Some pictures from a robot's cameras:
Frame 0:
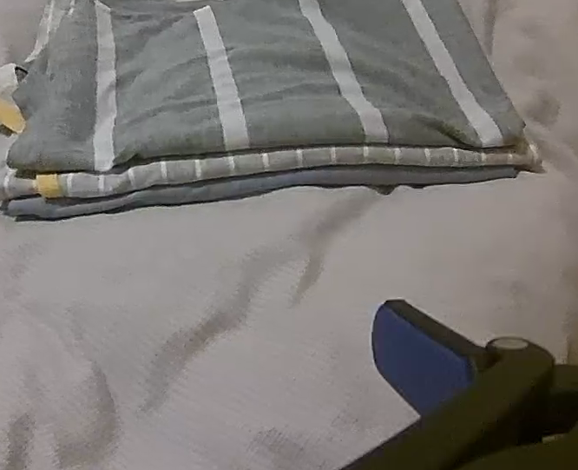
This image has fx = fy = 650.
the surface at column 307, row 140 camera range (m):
0.353
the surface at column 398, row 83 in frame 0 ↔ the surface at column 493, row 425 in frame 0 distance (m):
0.343
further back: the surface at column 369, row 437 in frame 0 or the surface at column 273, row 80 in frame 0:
surface at column 273, row 80 in frame 0
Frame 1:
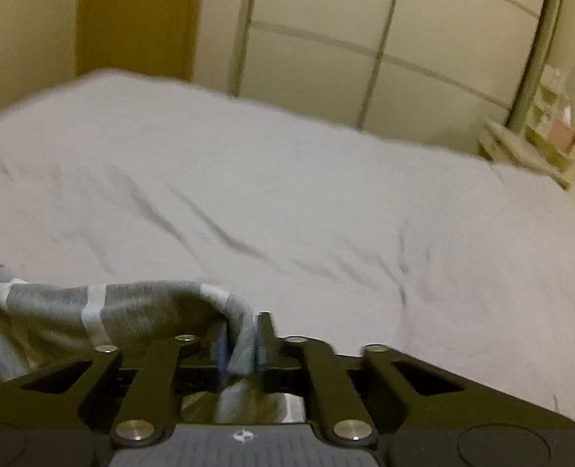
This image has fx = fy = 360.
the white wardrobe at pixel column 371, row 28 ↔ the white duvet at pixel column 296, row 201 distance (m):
1.546
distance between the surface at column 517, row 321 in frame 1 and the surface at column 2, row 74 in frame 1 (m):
2.221
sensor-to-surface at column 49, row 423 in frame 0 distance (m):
0.244
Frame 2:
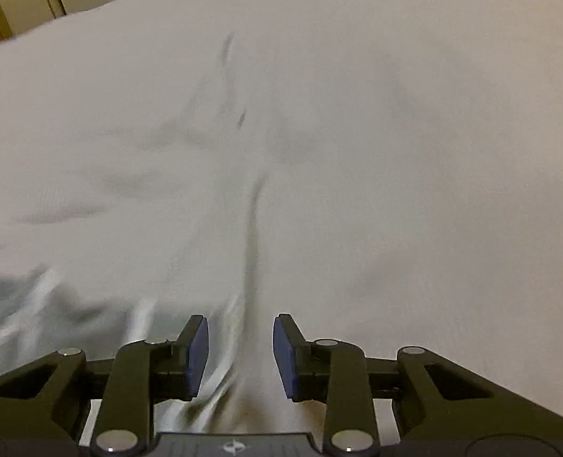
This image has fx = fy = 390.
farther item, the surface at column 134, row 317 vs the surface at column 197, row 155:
surface at column 197, row 155
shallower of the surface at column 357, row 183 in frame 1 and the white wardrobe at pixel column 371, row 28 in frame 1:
surface at column 357, row 183 in frame 1
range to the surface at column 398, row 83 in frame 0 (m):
0.400
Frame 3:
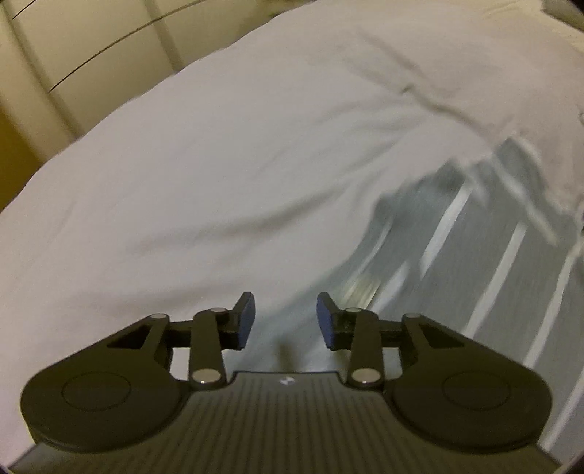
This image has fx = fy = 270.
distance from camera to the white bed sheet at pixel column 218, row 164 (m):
0.341
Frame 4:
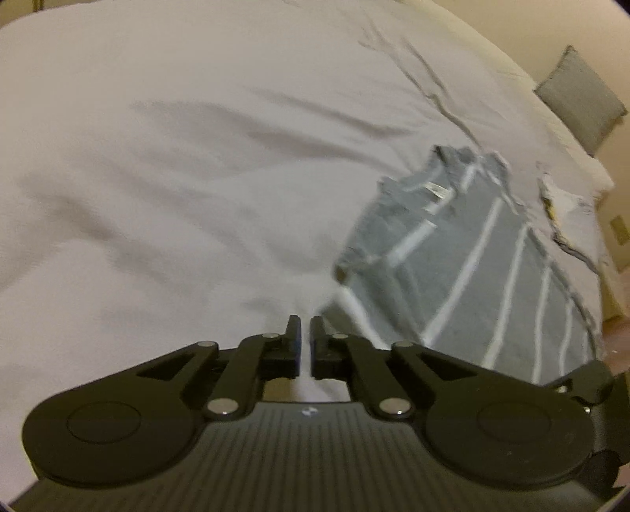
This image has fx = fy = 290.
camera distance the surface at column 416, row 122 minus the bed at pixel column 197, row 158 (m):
0.224
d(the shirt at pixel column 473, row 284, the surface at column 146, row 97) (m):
0.429
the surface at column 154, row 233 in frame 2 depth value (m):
0.209
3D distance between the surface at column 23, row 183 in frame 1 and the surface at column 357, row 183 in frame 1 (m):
0.656
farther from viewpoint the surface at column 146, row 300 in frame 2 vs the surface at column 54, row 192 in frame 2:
surface at column 54, row 192 in frame 2
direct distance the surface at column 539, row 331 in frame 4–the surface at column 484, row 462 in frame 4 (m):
0.417
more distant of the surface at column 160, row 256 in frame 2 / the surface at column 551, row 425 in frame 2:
surface at column 160, row 256 in frame 2
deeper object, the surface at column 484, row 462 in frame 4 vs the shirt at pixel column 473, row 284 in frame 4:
shirt at pixel column 473, row 284 in frame 4
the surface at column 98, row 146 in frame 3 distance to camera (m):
0.475
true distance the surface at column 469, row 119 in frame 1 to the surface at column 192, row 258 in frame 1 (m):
1.961
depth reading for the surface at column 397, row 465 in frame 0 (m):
0.072
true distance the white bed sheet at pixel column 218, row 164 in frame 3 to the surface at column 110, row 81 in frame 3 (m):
1.407
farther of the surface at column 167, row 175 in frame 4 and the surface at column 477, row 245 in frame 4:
surface at column 477, row 245 in frame 4
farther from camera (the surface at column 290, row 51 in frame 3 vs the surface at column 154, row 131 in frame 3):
surface at column 290, row 51 in frame 3
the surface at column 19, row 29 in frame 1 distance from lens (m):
1.344
